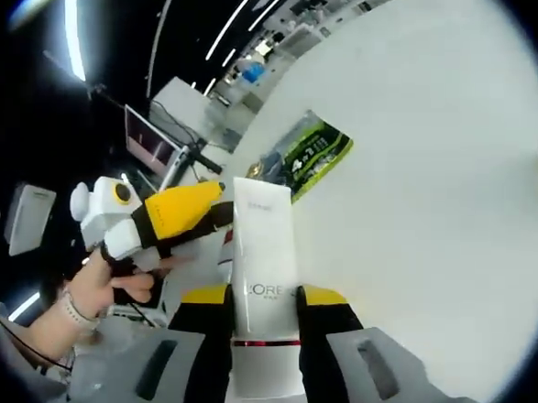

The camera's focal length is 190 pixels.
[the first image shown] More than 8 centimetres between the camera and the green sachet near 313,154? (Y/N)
Y
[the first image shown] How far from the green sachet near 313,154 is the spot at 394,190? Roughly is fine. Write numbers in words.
eleven centimetres
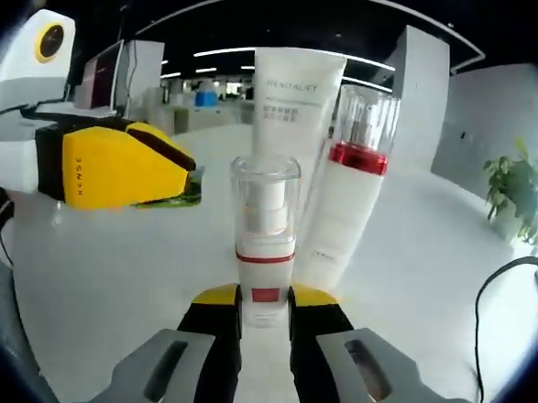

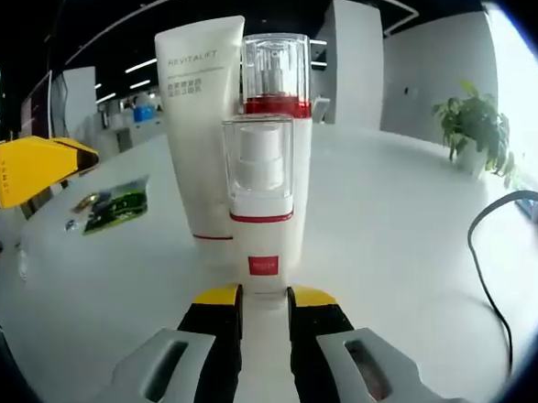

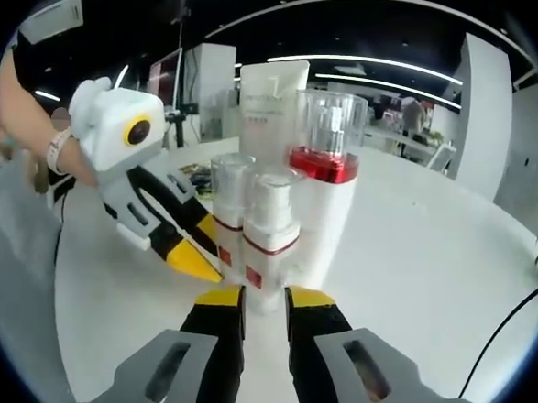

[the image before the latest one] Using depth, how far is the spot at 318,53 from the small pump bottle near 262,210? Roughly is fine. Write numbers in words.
five hundred sixty centimetres
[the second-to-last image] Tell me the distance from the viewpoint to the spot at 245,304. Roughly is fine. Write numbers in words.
thirteen centimetres
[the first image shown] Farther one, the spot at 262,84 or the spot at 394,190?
the spot at 262,84
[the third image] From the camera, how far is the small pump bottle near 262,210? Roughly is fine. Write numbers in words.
eight centimetres
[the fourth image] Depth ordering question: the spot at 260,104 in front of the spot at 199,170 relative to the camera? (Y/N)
Y
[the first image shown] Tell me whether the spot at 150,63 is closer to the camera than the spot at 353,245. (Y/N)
N
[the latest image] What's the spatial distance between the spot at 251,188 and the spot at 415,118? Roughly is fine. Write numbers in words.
four hundred thirty-six centimetres
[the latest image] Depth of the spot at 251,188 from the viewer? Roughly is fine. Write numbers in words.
ten centimetres
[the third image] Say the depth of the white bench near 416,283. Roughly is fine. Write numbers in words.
thirteen centimetres
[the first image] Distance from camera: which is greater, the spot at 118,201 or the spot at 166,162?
the spot at 166,162
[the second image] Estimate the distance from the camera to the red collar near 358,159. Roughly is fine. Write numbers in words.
ten centimetres
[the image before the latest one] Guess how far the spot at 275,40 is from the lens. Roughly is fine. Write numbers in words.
eight centimetres
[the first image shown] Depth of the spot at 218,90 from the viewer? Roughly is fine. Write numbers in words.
four hundred forty-two centimetres
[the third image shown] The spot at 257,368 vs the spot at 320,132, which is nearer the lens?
the spot at 257,368
